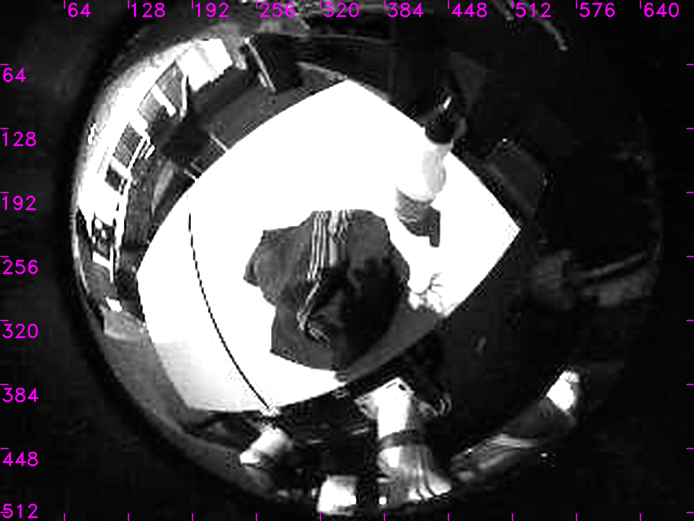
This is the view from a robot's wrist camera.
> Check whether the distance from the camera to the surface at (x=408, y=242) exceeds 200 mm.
yep
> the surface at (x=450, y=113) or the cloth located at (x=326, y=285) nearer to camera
the surface at (x=450, y=113)
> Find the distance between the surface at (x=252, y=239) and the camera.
366 mm
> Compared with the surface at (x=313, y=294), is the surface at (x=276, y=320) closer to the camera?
nope
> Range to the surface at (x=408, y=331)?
281 mm
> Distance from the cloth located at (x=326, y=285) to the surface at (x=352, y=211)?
159 mm
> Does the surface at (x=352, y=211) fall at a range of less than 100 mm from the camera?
nope
